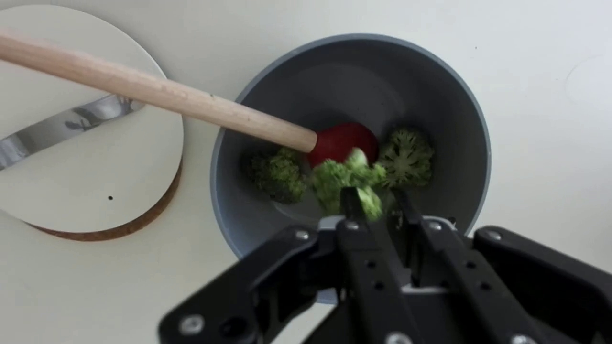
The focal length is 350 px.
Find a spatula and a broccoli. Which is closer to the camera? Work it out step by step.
Spatula: at (73, 66), depth ≈ 14.6 cm
Broccoli: at (407, 153), depth ≈ 33.5 cm
Comparison: 14.6 < 33.5
Answer: spatula
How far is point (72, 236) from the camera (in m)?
0.358
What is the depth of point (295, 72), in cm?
32.1
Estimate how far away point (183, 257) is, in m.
0.385
